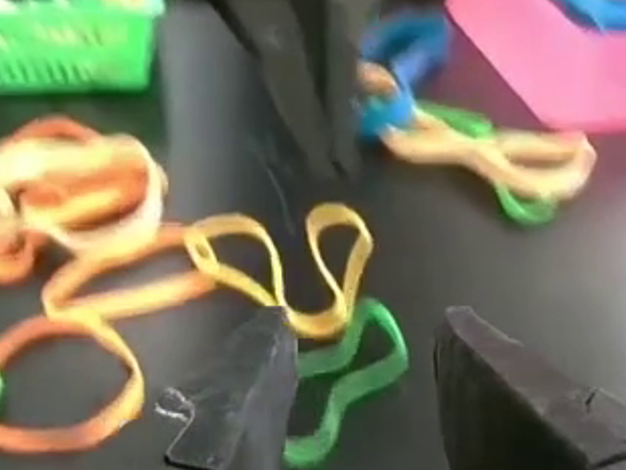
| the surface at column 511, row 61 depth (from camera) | 424 mm |
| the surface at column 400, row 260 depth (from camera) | 310 mm |
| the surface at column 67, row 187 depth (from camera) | 313 mm |
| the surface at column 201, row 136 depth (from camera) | 363 mm |
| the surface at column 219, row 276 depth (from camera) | 288 mm |
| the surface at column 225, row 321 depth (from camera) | 274 mm |
